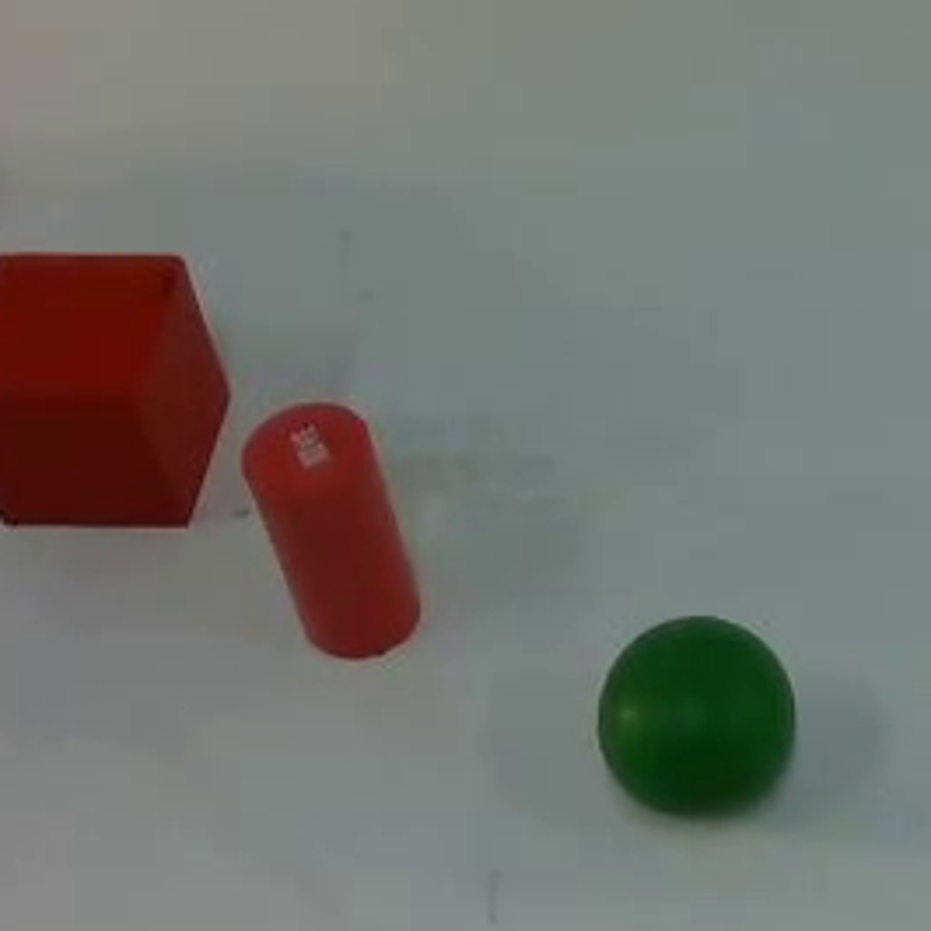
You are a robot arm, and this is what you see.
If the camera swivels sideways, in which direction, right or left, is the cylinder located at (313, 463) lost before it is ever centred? Right.
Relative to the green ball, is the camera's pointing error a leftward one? Yes.
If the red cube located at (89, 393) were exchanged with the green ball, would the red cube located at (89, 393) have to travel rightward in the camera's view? Yes.
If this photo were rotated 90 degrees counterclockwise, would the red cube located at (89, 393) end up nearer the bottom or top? Bottom.
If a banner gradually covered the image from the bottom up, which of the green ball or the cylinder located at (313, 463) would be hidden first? The green ball.
